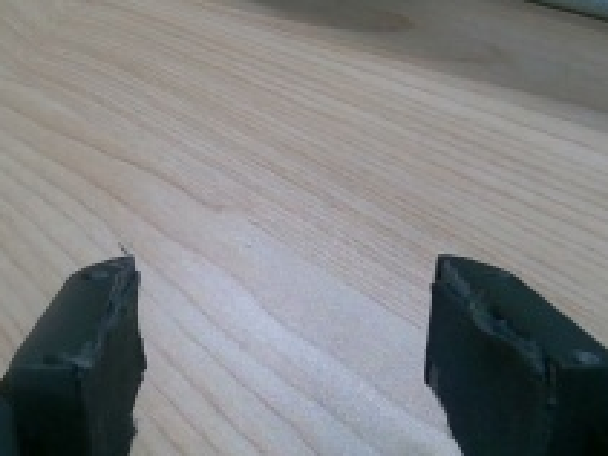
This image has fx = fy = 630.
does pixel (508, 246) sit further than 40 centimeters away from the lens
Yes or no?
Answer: No
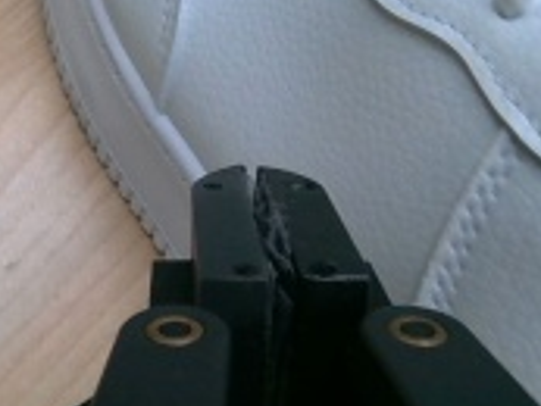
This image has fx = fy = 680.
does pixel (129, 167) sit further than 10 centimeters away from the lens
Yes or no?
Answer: Yes
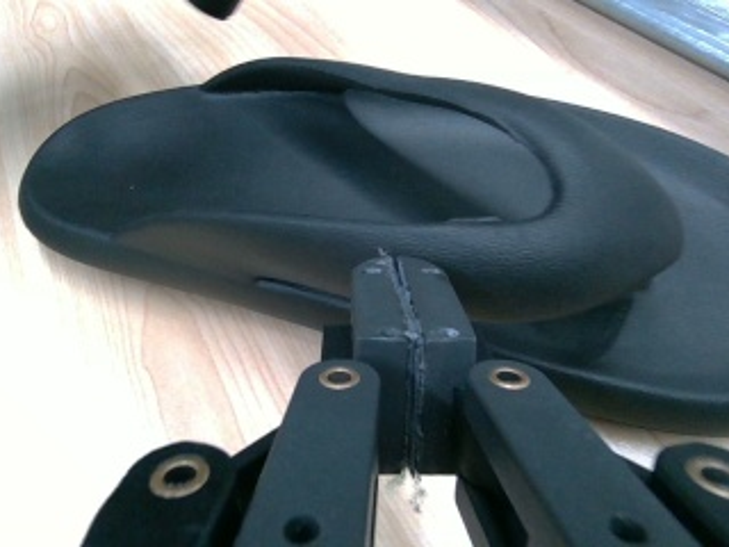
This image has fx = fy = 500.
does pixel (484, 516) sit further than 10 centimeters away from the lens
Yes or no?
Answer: No
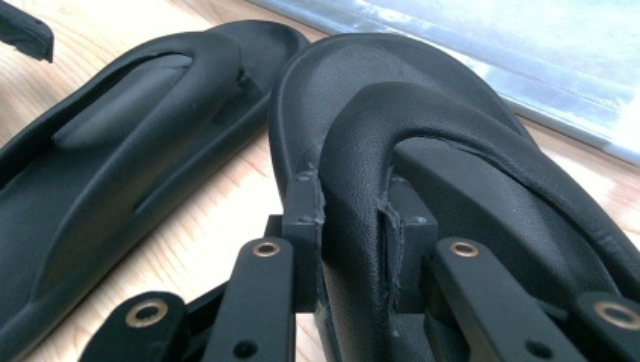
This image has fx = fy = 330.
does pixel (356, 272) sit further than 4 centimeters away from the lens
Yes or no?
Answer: Yes
